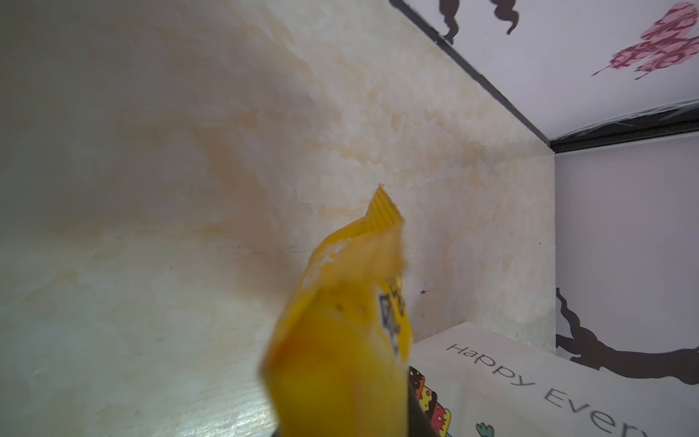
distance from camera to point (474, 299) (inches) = 14
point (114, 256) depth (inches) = 5
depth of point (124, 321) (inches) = 5
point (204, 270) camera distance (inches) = 6
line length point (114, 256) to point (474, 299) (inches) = 16
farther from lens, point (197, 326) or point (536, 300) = point (536, 300)
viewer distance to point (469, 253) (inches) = 14
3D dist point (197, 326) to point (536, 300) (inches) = 25
